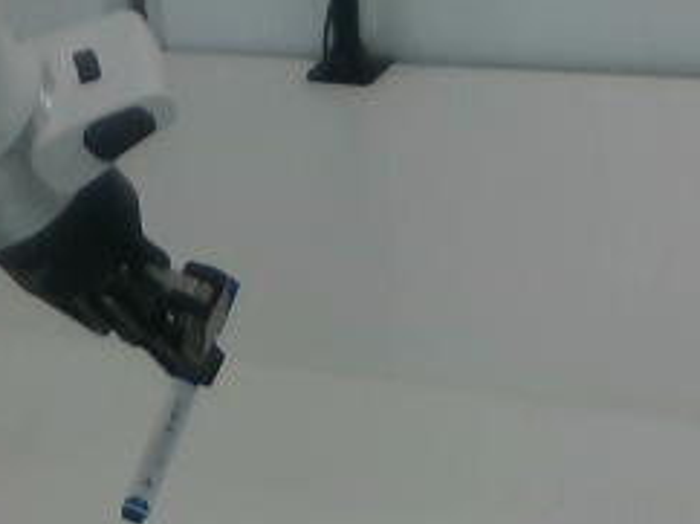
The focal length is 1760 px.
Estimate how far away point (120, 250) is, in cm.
83.6
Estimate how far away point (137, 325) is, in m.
0.889
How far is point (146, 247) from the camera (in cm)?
84.9
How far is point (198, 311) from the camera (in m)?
0.848
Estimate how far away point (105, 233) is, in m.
0.826
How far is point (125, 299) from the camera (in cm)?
87.3
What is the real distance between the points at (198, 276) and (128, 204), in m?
0.055
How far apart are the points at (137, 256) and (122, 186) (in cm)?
3.4
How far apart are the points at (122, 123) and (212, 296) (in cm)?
11.5
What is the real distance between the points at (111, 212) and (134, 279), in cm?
4.0
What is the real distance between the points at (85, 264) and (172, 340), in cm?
9.4
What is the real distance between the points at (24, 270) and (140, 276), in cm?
5.8
